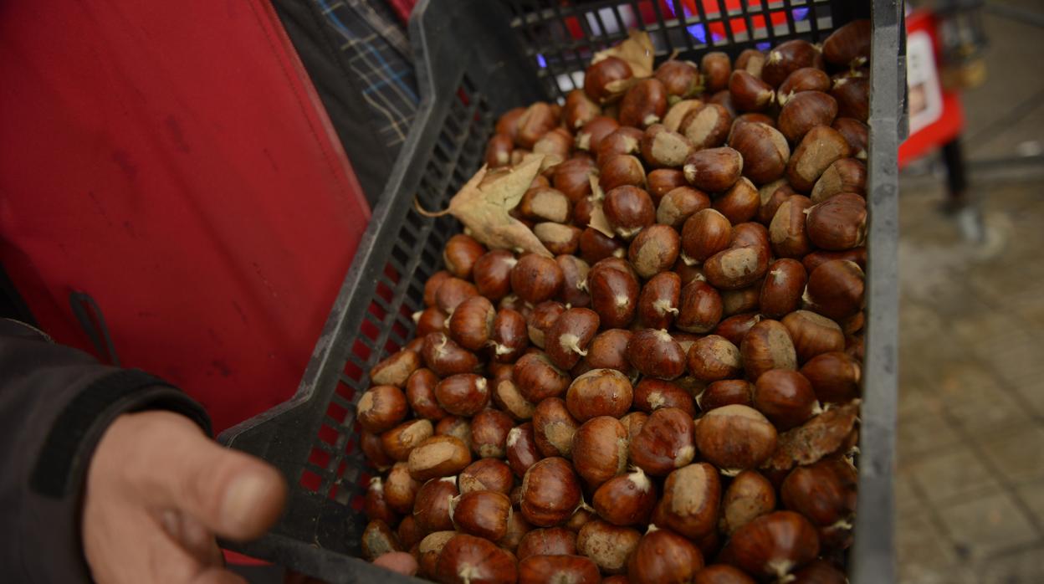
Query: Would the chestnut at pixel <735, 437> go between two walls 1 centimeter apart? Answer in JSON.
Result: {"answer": false}
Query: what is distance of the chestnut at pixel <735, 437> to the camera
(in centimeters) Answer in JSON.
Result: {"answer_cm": 33.9}
